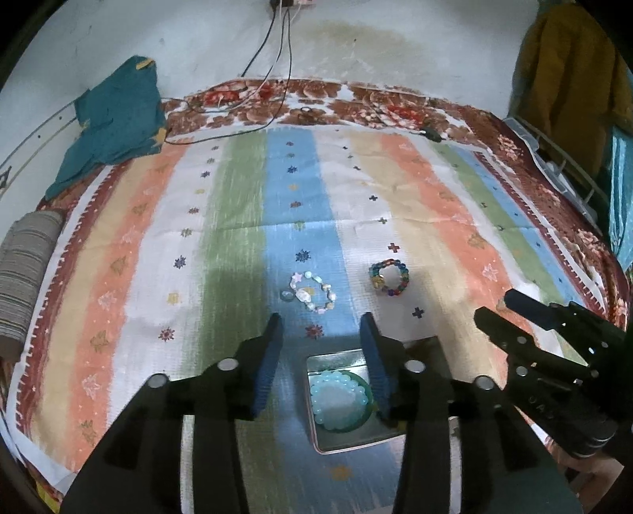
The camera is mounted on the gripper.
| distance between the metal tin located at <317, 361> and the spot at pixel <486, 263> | 36 cm |
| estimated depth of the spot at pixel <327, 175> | 48 cm |
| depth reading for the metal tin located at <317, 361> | 21 cm |
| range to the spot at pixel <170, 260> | 32 cm |
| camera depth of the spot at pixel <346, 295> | 32 cm |
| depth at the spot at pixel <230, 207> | 40 cm |
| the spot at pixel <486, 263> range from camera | 37 cm |
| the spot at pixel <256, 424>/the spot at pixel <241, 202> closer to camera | the spot at pixel <256, 424> |
